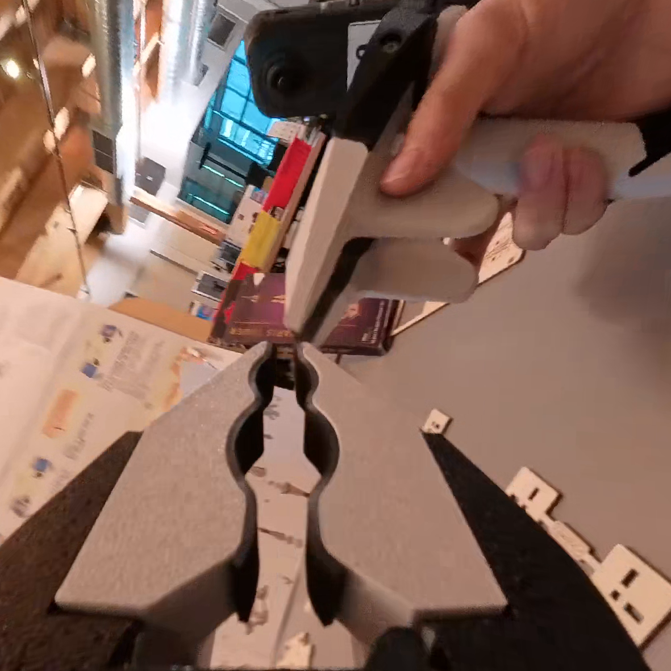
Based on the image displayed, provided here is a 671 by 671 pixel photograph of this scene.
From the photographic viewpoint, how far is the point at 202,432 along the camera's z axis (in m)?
0.09

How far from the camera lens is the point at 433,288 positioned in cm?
19.0

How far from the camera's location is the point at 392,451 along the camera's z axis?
9.2cm

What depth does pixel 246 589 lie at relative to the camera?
7.1cm

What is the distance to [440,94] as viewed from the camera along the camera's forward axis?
0.17 metres

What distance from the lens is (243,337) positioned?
19.71 inches

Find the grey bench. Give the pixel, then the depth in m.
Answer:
(622, 381), 0.207 m

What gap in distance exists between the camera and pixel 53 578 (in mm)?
58

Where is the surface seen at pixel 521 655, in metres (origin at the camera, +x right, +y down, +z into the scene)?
(0.023, 0.042, 0.057)

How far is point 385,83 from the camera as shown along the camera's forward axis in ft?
0.55
